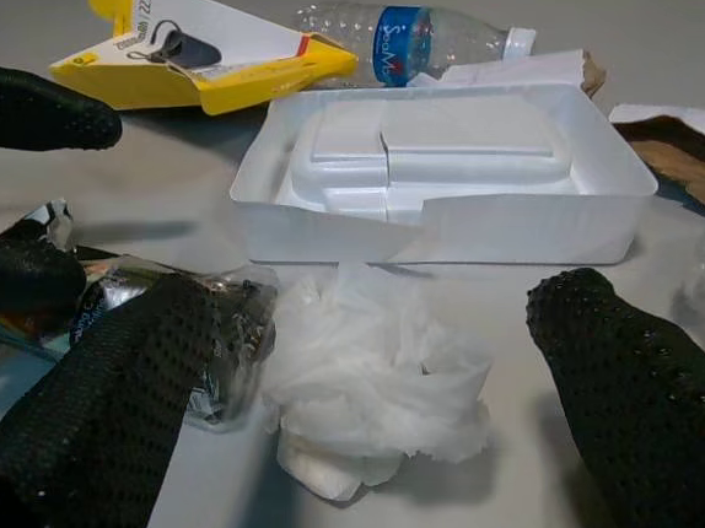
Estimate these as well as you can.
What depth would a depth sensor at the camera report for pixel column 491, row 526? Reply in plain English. From the viewpoint of this photo, pixel column 491, row 526 is 11.3 cm away.
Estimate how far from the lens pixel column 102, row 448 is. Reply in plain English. In this image, the depth of pixel column 102, row 448 is roughly 6.0 cm.
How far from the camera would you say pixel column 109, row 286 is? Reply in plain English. The scene depth at pixel column 109, row 286 is 13.9 cm.
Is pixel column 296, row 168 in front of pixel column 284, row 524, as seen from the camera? no
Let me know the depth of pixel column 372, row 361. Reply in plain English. Pixel column 372, row 361 appears at a camera distance of 11.1 cm.
